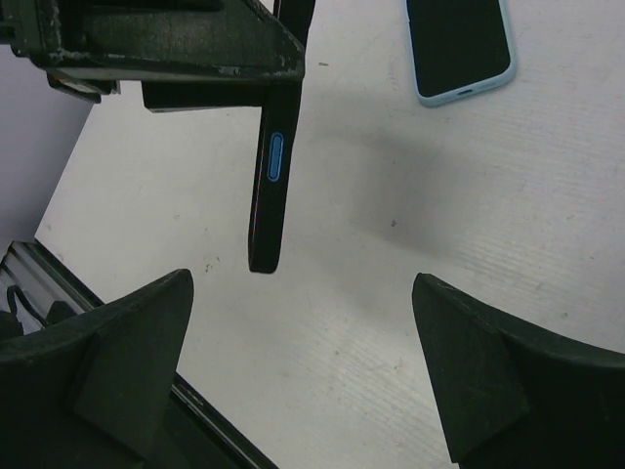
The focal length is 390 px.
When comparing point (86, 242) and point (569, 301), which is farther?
point (86, 242)

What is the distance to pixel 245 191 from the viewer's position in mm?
395

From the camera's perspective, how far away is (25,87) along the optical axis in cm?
56.2

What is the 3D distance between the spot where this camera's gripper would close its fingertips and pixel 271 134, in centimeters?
5.8

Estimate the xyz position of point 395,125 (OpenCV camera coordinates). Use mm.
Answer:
(73, -92, 328)

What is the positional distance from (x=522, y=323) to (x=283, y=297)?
26.3 centimetres

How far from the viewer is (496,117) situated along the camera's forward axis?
11.33 inches

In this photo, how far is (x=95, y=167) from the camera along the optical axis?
0.549 metres

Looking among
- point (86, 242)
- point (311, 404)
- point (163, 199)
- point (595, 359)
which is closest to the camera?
point (595, 359)

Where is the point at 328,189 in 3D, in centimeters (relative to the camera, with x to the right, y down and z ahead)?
(1.6, -4.0, 34.7)

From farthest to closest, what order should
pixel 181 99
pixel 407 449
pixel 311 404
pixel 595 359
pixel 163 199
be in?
pixel 163 199
pixel 311 404
pixel 407 449
pixel 181 99
pixel 595 359

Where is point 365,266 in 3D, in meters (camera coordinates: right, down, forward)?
(0.045, 0.027, 0.313)

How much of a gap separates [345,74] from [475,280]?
0.738 feet

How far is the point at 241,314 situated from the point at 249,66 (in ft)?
0.883

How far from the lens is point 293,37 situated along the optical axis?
0.452 ft

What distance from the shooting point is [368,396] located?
289 millimetres

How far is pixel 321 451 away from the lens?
296 millimetres

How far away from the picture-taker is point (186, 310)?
0.146 m

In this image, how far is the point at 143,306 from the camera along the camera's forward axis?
0.107 m

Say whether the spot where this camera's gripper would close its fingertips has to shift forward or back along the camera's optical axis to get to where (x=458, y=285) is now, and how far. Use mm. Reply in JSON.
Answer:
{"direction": "forward", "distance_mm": 126}

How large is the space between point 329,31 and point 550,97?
0.221m

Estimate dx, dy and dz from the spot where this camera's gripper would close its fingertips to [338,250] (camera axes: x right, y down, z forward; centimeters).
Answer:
(2.7, -0.4, 17.9)

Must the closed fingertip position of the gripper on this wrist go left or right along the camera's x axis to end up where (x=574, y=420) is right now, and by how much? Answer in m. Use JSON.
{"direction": "right", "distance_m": 0.047}

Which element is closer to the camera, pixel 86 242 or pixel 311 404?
pixel 311 404

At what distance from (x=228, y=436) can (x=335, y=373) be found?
0.122 meters

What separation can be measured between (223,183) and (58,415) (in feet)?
1.171

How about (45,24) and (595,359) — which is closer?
(595,359)
